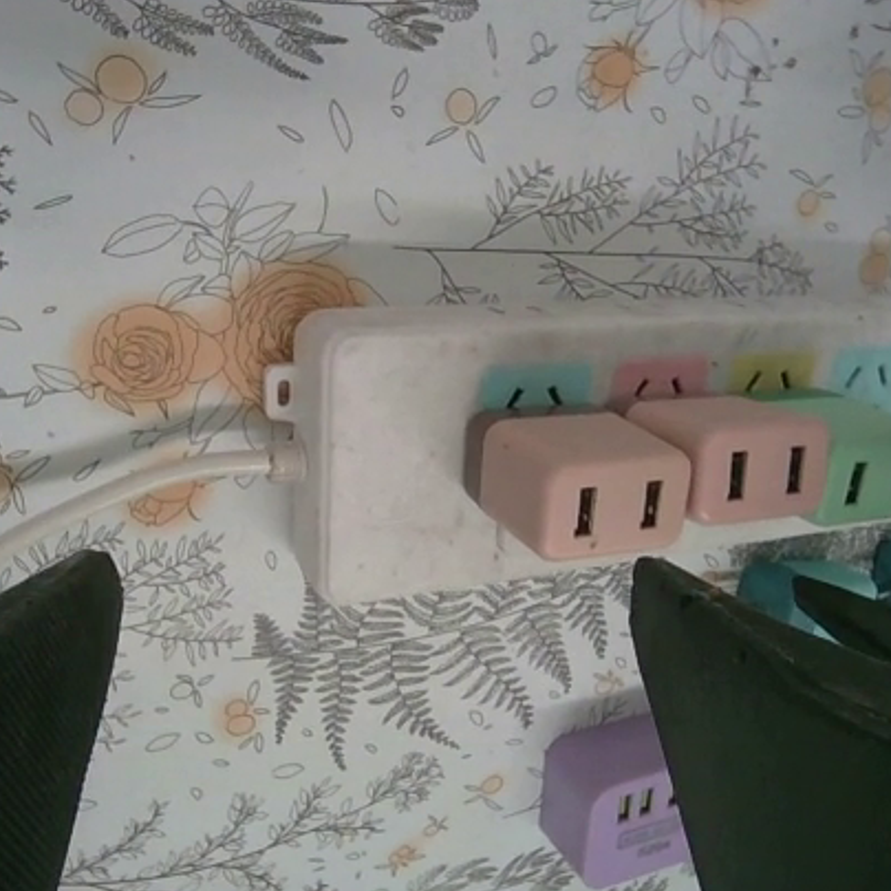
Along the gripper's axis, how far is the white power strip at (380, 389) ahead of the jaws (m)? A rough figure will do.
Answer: about 0.07 m
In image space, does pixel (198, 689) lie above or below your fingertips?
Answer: below
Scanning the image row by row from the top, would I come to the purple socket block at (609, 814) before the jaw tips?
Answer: no
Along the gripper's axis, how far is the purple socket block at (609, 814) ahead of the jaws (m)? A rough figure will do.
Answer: about 0.02 m
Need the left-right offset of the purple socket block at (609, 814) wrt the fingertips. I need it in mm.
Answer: right 86 mm
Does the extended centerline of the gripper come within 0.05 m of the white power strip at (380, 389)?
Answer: yes
